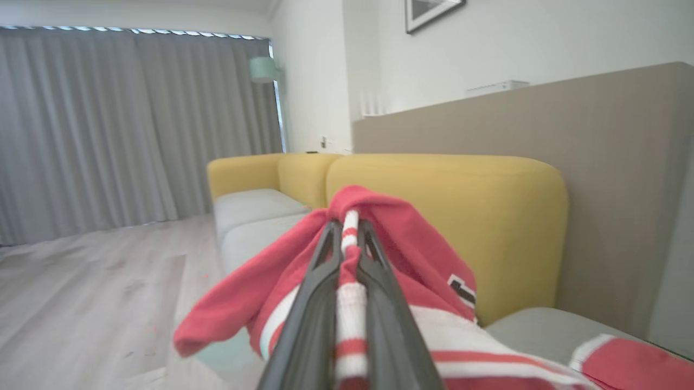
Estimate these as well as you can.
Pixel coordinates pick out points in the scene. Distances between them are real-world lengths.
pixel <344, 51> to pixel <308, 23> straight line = 0.7 metres
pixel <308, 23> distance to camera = 2.1 metres
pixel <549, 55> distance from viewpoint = 1.0 metres
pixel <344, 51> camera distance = 1.7 metres
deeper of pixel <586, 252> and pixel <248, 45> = pixel <248, 45>
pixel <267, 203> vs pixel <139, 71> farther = pixel <139, 71>
